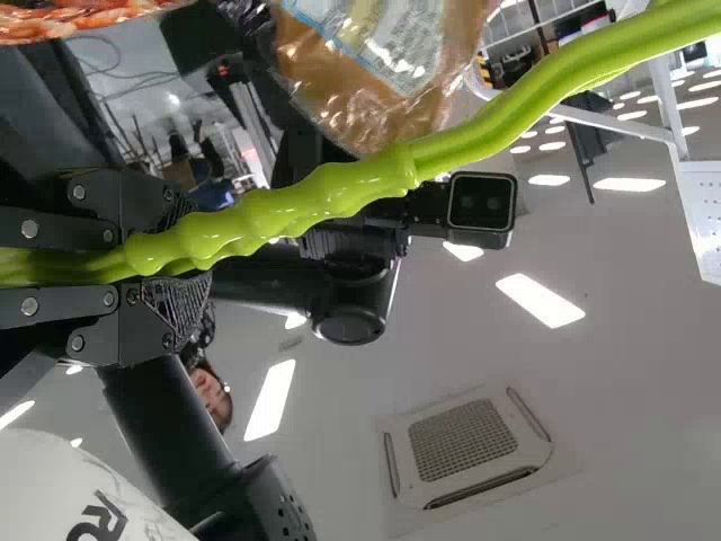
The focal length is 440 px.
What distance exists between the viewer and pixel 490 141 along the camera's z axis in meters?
0.105

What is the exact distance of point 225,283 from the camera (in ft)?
1.462
